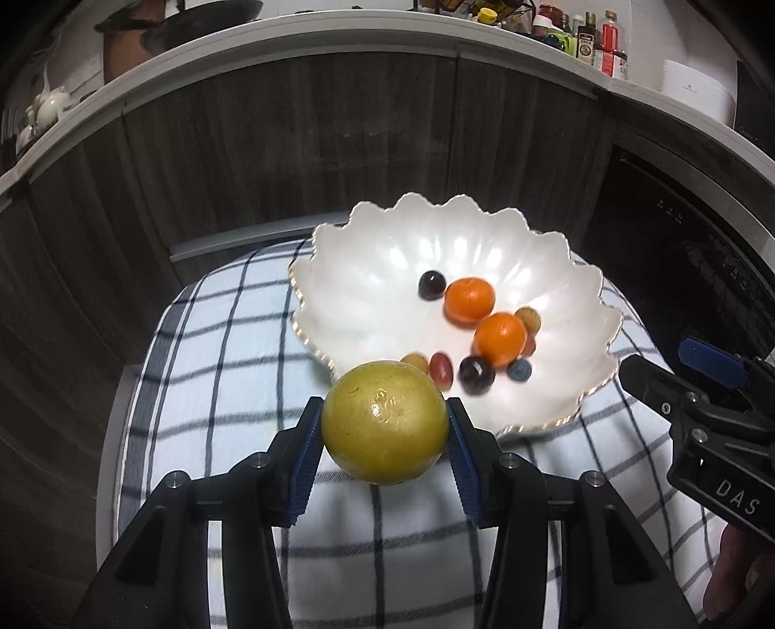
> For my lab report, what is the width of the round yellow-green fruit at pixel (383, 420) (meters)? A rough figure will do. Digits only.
0.04
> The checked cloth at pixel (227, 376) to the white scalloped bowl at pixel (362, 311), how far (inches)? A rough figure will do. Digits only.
5
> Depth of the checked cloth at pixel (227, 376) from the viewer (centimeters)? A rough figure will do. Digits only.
23
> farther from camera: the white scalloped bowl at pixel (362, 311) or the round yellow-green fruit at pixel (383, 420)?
white scalloped bowl
